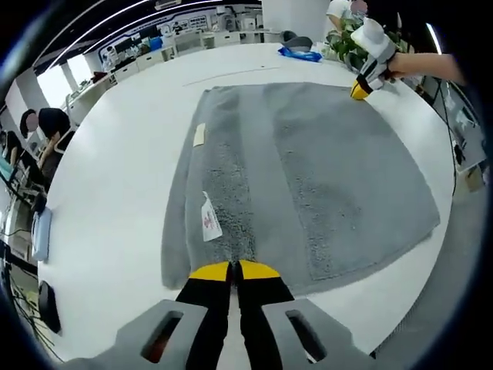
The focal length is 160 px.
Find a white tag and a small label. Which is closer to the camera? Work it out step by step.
White tag: pixel (209, 220), depth ≈ 13.2 cm
Small label: pixel (199, 135), depth ≈ 18.8 cm
Compare the depths: 13.2 < 18.8
Closer to the camera: white tag
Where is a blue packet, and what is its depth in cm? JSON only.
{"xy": [300, 55], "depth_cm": 44.5}
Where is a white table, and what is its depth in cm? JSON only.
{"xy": [115, 177], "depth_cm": 18.5}
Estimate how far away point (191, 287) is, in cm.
7.3
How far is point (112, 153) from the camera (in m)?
0.22
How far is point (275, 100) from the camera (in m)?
0.23
